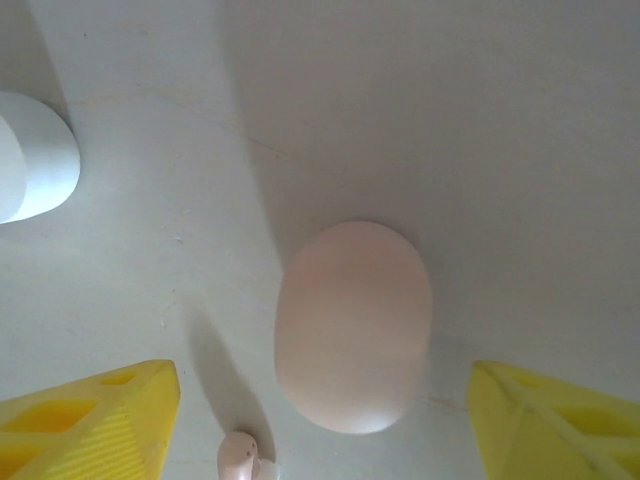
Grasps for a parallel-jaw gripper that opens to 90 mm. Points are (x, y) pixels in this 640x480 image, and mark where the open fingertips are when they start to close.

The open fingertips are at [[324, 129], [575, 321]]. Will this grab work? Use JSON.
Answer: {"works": false, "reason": "misses"}

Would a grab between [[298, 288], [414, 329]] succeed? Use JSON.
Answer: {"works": false, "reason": "too_narrow"}

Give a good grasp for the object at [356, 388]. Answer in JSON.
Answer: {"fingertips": [[254, 295], [464, 326]]}

